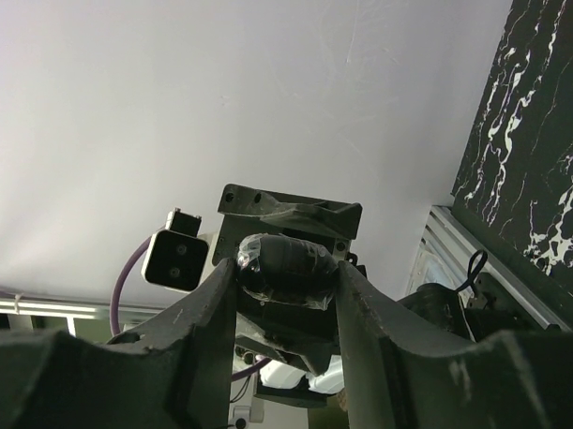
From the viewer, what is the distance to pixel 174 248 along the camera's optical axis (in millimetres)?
279

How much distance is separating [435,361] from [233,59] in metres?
0.61

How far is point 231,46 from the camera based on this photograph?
57.7 cm

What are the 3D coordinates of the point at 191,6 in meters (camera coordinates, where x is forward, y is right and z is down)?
(0.552, -0.142, -0.312)

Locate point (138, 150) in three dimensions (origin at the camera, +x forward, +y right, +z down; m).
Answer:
(0.645, -0.258, -0.112)

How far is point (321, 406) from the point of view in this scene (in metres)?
0.55

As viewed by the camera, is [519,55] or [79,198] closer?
[519,55]

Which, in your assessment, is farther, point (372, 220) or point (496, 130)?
point (372, 220)

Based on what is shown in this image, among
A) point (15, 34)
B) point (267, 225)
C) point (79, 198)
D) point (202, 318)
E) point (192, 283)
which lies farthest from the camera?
point (79, 198)

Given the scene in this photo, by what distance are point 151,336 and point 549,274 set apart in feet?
1.51

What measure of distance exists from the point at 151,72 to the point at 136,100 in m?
0.05

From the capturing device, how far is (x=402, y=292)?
0.79m

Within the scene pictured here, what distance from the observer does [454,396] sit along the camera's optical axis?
42mm

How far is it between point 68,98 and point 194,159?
0.22 metres

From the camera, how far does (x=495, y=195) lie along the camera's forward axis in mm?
510

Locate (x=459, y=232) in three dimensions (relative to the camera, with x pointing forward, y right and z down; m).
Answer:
(0.592, 0.283, 0.030)

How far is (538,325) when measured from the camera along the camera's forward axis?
40.0 centimetres

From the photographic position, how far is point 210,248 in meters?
0.29

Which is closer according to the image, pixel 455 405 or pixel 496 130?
pixel 455 405

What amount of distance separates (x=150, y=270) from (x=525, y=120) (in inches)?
18.90

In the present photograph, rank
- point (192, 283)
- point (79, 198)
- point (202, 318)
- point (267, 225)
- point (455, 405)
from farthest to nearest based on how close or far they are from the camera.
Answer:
point (79, 198), point (192, 283), point (267, 225), point (202, 318), point (455, 405)

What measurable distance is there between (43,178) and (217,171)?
31.3cm

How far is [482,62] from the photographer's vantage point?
578mm
